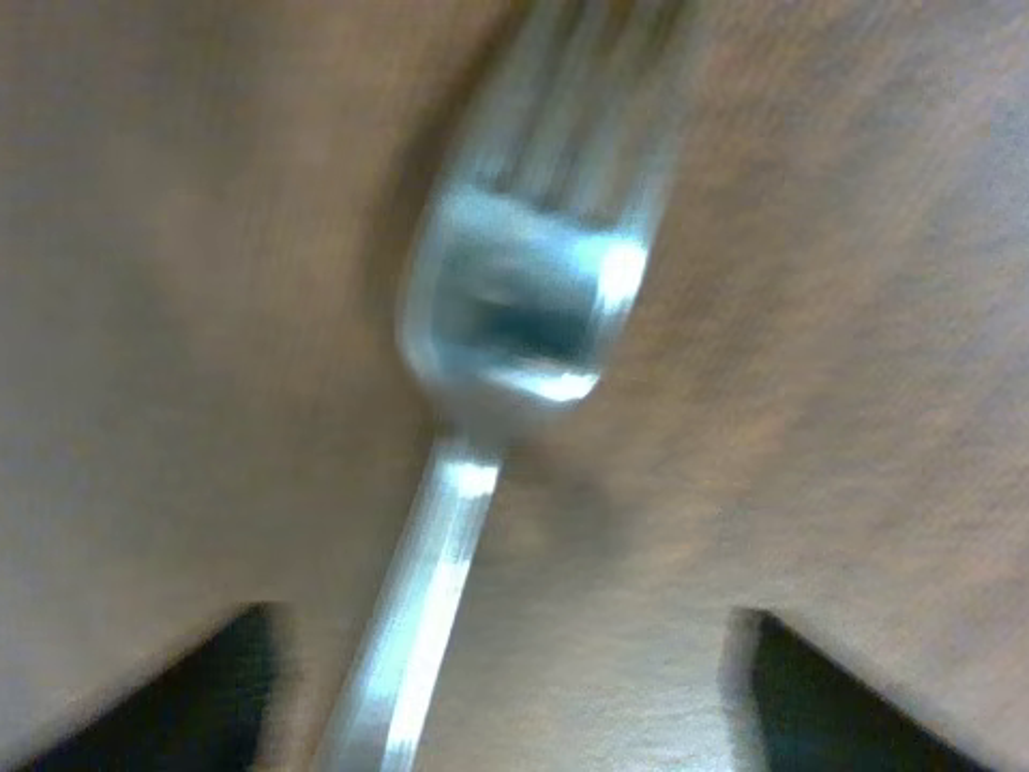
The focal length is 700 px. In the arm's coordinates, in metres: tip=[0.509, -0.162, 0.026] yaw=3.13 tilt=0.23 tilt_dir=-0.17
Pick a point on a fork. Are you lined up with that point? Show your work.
Fork: pixel (545, 204)
Going straight down, the gripper lands at: (543, 518)
Gap right in the picture ≈ -0.001 m
Gap up in the picture ≈ 0.055 m
Picture right, in the arm's axes = (cos(yaw), sin(yaw)) = (cos(3.13), sin(3.13)) = (-1.000, 0.012)
Picture up, in the arm's axes = (-sin(yaw), cos(yaw)) = (-0.012, -1.000)
Move = gap right · picture right + gap up · picture up = -0.001 · (-1.000, 0.012) + 0.055 · (-0.012, -1.000) = (0.000, -0.055) m
Goal = tip + move = (0.509, -0.162) + (0.000, -0.055) = (0.509, -0.217) m
Length of the move = √(0.000² + (-0.055)²) = 0.055 m
Lined up (within 0.02 m)? 0.055 ≥ 0.02, so no
